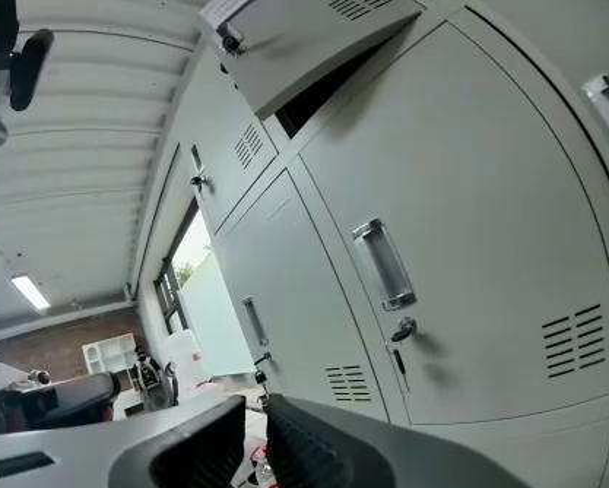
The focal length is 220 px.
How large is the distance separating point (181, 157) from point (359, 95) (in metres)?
1.75

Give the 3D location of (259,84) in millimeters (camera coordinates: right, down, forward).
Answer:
(-53, -223, 278)

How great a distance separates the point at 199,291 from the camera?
232.1cm

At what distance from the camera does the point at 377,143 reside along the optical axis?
265 mm

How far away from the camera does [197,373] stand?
1354mm

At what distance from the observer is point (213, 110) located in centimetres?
48.5

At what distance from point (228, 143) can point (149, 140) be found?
176.1cm

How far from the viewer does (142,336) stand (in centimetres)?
330.4

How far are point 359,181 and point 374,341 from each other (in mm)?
207

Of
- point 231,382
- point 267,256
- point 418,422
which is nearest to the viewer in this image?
point 418,422

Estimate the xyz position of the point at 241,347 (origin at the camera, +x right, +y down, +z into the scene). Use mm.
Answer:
(-577, 967, 1866)

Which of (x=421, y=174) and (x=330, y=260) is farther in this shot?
(x=330, y=260)

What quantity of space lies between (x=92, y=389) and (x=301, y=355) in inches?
12.54

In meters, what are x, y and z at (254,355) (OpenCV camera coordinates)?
(-0.108, 0.253, 0.450)

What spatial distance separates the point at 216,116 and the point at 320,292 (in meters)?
0.47

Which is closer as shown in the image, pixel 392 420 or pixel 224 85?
pixel 392 420

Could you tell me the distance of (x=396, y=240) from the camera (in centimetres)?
26.0

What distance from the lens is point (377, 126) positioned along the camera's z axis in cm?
26.2

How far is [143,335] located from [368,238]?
4.75m

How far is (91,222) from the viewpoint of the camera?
1.86 m

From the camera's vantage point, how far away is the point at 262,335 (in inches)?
16.84

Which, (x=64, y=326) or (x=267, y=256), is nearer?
(x=267, y=256)

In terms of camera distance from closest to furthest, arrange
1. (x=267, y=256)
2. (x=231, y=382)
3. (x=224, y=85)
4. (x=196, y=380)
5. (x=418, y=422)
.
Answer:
(x=418, y=422)
(x=267, y=256)
(x=224, y=85)
(x=196, y=380)
(x=231, y=382)
